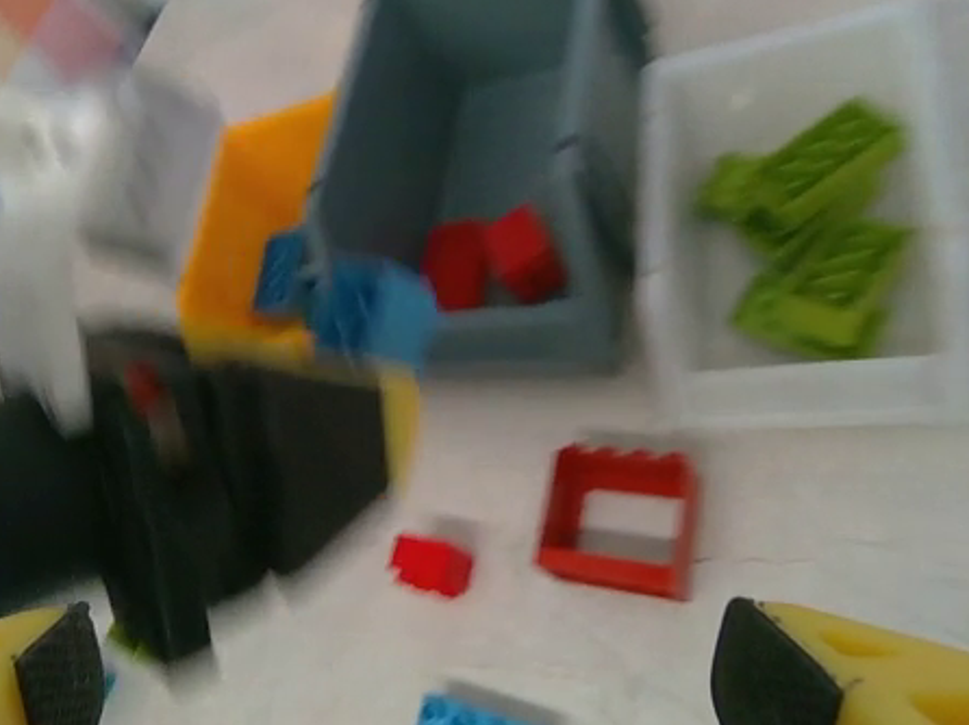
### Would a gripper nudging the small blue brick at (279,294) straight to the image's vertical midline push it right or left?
right

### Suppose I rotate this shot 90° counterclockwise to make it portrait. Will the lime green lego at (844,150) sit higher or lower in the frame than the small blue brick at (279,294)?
higher

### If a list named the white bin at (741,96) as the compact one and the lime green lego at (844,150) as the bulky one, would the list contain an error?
yes

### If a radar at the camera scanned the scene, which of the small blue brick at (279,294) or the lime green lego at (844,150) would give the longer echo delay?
the small blue brick

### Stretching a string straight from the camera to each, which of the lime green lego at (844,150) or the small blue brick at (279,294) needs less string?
the lime green lego

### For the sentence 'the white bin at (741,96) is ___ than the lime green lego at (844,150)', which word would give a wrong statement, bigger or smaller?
smaller

